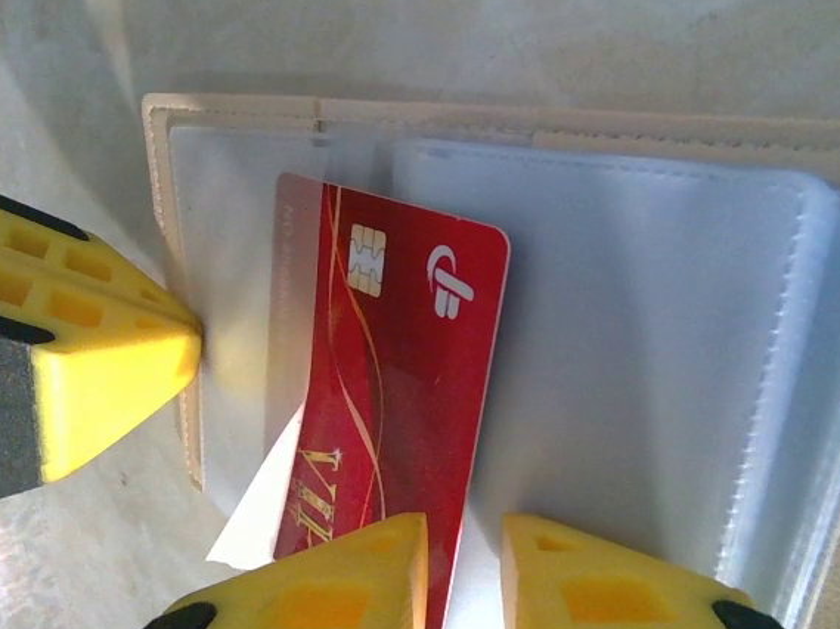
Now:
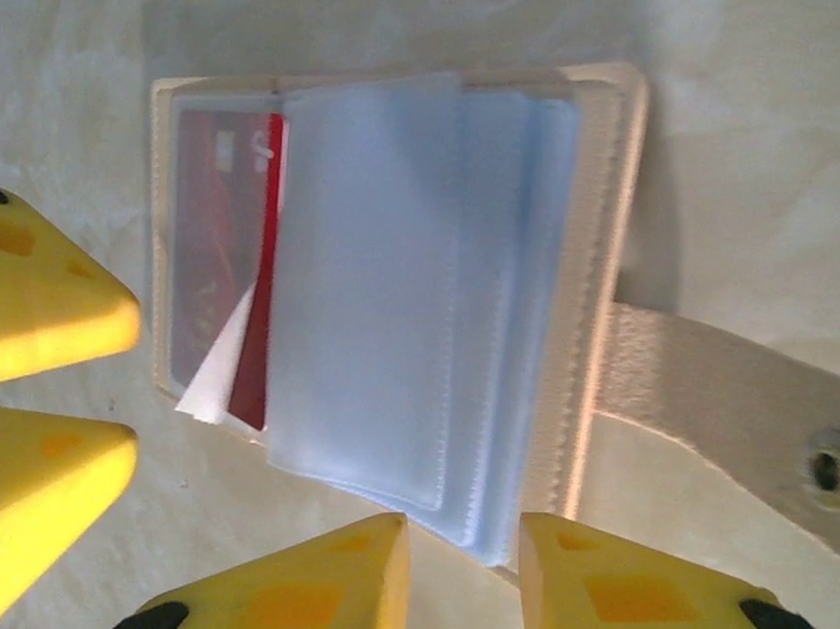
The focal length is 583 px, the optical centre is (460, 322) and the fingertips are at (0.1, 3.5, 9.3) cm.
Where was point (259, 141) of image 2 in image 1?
[305, 198]
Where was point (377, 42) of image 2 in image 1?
[484, 50]
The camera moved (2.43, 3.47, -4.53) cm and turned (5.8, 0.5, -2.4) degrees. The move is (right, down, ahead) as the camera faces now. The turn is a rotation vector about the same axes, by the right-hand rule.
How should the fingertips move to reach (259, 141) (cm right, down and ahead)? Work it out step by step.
In image 1: (305, 198)
Lens distortion: small
With the camera's turn undone = (305, 198) rotated by (-5.8, -0.5, 2.4) degrees = (306, 252)
Parallax in y = 252 - 141 = 111 px
Pixels from centre = 252 - 322 = -70 px
Depth = (focal length * move down - pixels from centre * move ahead) / parallax = (583 * 3.47 - (-70) * (-4.53)) / 111 = (2023.01 - 317.1) / 111 = 1705.91 / 111 = 15.4 cm
Right of the camera = (x - centre x) * depth / focal length = (259 - 460) * 15.4 / 583 = -5.3 cm
Down from the camera = (y - centre y) * depth / focal length = (141 - 322) * 15.4 / 583 = -4.8 cm
From the fingertips = (right, down, depth) - fingertips = (-5.3, -4.8, 15.4) - (0.1, 3.5, 9.3) = (-5.4, -8.3, 6.1) cm
Between the fingers? no
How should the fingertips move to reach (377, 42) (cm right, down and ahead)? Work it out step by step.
In image 1: (484, 50)
Lens distortion: small
With the camera's turn undone = (484, 50) rotated by (-5.8, -0.5, 2.4) degrees = (488, 120)
Parallax in x = 488 - 377 = 111 px
Pixels from centre = 488 - 460 = 28 px
Depth = (focal length * move right - pixels from centre * move ahead) / parallax = (583 * 2.43 - 28 * (-4.53)) / 111 = (1416.69 - (-126.84)) / 111 = 1543.53 / 111 = 13.9 cm
Right of the camera = (x - centre x) * depth / focal length = (377 - 460) * 13.9 / 583 = -2.0 cm
Down from the camera = (y - centre y) * depth / focal length = (42 - 322) * 13.9 / 583 = -6.7 cm
From the fingertips = (right, down, depth) - fingertips = (-2.0, -6.7, 13.9) - (0.1, 3.5, 9.3) = (-2.1, -10.2, 4.6) cm
Between the fingers? no
